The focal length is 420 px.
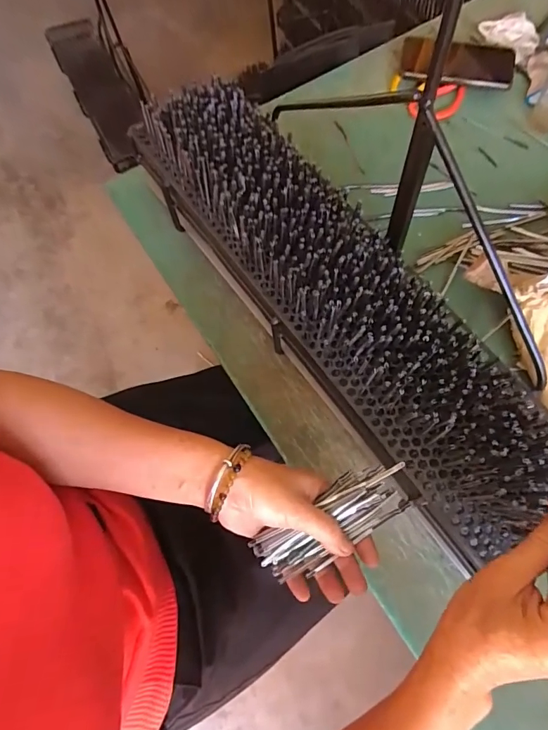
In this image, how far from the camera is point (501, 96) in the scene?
0.63m

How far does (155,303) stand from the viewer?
1289 mm

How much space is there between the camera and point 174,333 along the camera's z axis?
4.134 feet

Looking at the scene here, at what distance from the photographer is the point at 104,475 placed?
341 millimetres

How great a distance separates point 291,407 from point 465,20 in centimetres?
75.7

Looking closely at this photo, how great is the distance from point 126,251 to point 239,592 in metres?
1.14

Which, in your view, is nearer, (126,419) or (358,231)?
(126,419)

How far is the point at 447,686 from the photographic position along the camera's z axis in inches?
8.83

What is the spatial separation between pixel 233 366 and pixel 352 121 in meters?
0.42

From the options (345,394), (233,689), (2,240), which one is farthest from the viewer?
(2,240)

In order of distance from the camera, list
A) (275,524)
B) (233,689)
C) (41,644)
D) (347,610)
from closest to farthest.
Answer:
1. (41,644)
2. (275,524)
3. (233,689)
4. (347,610)

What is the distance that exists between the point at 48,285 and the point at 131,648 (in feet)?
4.23

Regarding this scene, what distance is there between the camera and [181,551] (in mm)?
436

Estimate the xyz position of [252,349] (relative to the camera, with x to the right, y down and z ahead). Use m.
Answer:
(-0.021, -0.014, 0.506)

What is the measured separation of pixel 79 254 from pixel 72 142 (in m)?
0.47

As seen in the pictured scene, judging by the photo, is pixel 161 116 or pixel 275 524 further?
pixel 161 116

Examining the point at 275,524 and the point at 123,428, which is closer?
the point at 275,524

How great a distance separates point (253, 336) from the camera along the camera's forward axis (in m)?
0.51

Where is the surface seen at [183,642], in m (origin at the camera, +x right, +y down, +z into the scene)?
(-0.085, 0.272, 0.397)

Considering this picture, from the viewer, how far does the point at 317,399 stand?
46.3 centimetres

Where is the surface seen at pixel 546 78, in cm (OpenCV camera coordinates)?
(38.7, -39.7, 60.0)

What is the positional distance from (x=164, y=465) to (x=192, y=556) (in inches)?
6.48

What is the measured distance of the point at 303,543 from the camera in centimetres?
33.4
